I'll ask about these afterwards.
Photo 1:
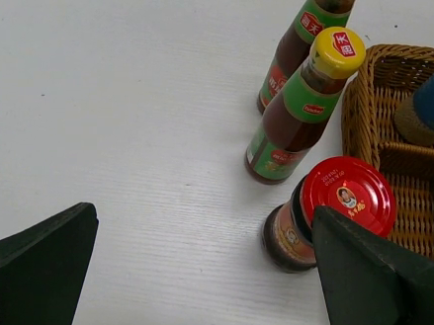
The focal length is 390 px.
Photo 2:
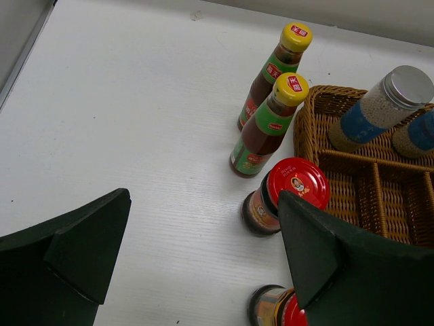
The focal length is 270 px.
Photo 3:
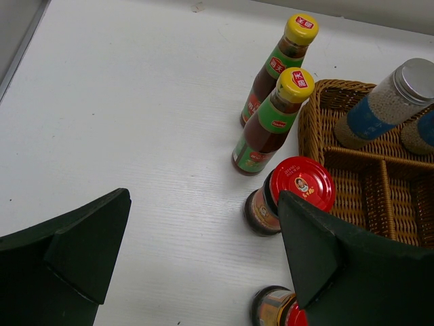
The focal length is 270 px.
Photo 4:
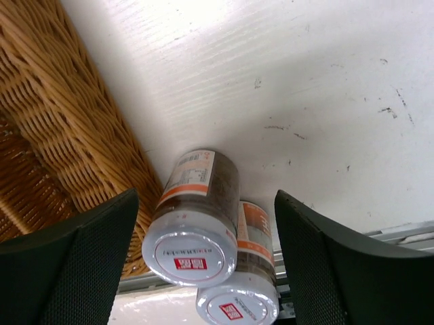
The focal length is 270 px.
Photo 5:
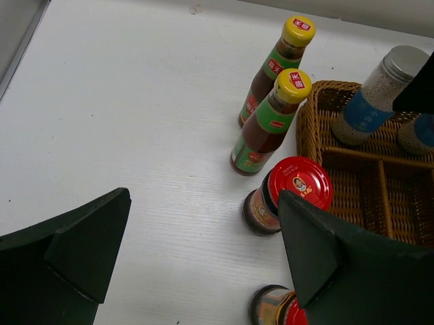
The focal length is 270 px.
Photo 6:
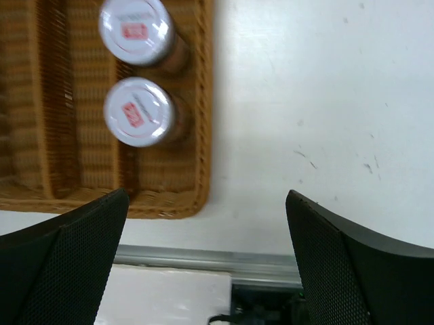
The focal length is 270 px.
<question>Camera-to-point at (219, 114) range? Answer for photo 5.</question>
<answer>It's about 44.0 cm away.</answer>
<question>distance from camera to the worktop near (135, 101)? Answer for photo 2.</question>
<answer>Its depth is about 44.3 cm.</answer>
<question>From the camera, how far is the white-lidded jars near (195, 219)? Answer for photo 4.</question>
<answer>15.6 cm or so.</answer>
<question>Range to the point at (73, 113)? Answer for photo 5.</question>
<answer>Its depth is about 41.1 cm.</answer>
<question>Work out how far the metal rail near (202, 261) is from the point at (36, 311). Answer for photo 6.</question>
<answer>It comes to 31.6 cm.</answer>
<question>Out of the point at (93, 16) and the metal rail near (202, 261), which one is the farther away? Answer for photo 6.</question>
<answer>The metal rail near (202, 261) is further away.</answer>
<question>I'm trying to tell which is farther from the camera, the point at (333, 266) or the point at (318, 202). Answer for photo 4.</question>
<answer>The farther one is the point at (318, 202).</answer>
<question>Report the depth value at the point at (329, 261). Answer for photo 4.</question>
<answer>7.6 cm or so.</answer>
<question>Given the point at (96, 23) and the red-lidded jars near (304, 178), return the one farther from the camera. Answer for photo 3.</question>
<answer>The point at (96, 23) sits farther back.</answer>
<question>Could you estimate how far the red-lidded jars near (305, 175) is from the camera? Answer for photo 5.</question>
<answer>Roughly 26.8 cm.</answer>
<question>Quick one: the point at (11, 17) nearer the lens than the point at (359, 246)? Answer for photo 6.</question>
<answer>no</answer>
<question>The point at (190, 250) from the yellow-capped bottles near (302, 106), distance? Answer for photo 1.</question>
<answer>~17.3 cm</answer>
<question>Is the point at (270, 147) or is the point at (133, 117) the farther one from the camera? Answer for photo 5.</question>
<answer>The point at (133, 117).</answer>
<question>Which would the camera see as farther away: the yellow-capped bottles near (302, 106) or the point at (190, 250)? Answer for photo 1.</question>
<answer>The point at (190, 250).</answer>
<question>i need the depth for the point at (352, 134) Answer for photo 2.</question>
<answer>Maybe 40.2 cm.</answer>
